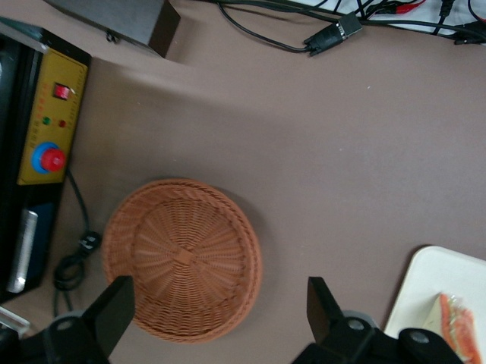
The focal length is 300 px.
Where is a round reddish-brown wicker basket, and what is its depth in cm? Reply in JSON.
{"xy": [178, 235], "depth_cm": 54.8}
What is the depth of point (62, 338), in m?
0.097
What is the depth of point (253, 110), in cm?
52.6
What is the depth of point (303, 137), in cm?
51.5
